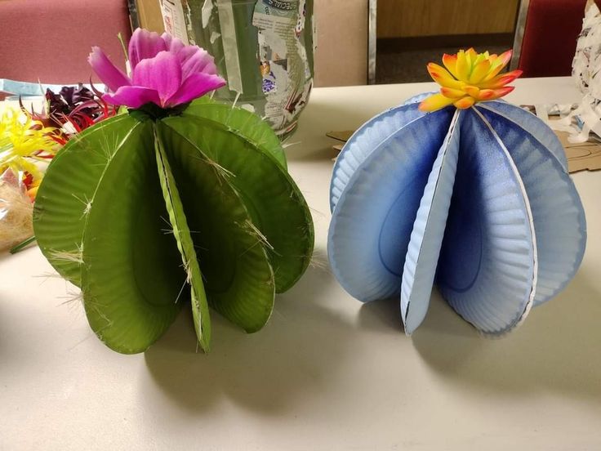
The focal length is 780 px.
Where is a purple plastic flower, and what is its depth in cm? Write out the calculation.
Position in the image: (158, 73)
Opposite edges: (94, 71), (216, 71)
Size in the image = 216 - 94 = 122 px
True size: about 9.5 cm
Distance = focal length * true size / size in the image = 780 * 9.5 / 122 = 60.7 cm
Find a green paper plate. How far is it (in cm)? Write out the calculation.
Position in the image: (131, 253)
Opposite edges: (131, 353), (144, 122)
Size in the image = sqrt((144 - 131)^2 + (353 - 122)^2) = 231 px
True size: about 18.6 cm
Distance = focal length * true size / size in the image = 780 * 18.6 / 231 = 62.8 cm
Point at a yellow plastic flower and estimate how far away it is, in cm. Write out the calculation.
Position in the image: (469, 79)
Opposite edges: (420, 104), (520, 70)
Size in the image = sqrt((520 - 420)^2 + (104 - 70)^2) = 106 px
True size: about 8.4 cm
Distance = focal length * true size / size in the image = 780 * 8.4 / 106 = 61.8 cm
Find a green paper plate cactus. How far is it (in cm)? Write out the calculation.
Position in the image: (171, 206)
Opposite edges: (142, 32), (206, 350)
Size in the image = sqrt((206 - 142)^2 + (350 - 32)^2) = 324 px
True size: about 26.7 cm
Distance = focal length * true size / size in the image = 780 * 26.7 / 324 = 64.3 cm
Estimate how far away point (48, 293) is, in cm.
76.1
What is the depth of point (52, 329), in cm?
71.6
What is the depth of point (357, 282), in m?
0.684
